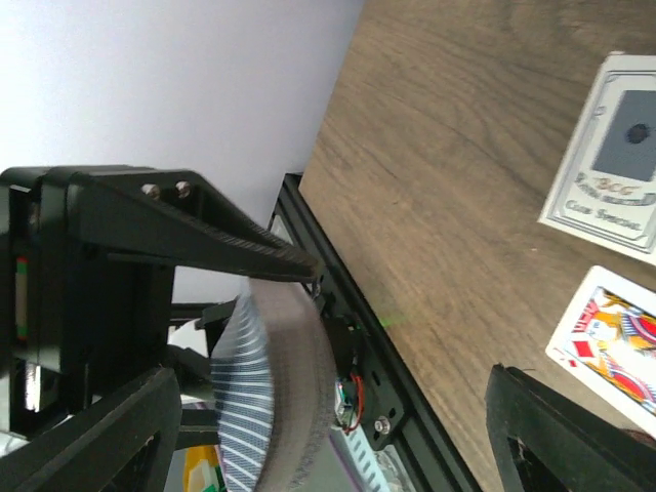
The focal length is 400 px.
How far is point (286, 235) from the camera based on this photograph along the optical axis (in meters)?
0.606

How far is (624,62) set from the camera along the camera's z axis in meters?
0.197

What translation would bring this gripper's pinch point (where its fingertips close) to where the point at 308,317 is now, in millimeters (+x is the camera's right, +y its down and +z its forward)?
(-7, -15, 16)

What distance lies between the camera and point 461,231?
1.007ft

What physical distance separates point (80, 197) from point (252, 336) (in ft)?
0.218

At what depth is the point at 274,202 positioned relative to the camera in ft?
2.132

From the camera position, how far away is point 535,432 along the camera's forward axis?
73mm

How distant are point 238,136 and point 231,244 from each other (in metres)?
0.464

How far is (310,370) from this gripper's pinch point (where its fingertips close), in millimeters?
15

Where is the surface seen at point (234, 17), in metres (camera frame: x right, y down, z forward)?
(-0.108, -0.268, 0.466)

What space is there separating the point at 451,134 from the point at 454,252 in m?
0.096

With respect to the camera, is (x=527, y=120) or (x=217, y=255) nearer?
(x=217, y=255)

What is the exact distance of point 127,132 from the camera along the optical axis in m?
0.504

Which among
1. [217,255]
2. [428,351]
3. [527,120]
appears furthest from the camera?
[428,351]

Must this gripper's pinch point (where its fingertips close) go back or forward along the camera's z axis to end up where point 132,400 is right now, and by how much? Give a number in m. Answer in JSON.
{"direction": "back", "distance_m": 0.021}

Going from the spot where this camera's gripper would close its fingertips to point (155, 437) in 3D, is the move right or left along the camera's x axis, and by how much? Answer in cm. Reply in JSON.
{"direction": "left", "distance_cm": 3.7}

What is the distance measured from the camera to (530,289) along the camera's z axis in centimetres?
25.4

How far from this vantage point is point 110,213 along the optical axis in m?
0.121

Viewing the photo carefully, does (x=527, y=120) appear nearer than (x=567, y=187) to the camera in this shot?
No

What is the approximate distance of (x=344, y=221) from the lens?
0.460 metres

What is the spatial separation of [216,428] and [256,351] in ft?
0.183

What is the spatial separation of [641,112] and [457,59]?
0.540ft

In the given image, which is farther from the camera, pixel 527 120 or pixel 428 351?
pixel 428 351

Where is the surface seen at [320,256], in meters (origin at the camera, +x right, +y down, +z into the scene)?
(-0.007, 0.013, 0.501)

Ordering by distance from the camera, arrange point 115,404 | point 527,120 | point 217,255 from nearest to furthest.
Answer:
point 115,404
point 217,255
point 527,120

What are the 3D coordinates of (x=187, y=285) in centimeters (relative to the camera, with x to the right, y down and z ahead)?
(-24.4, 6.9, 70.1)

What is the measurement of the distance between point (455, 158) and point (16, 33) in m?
0.453
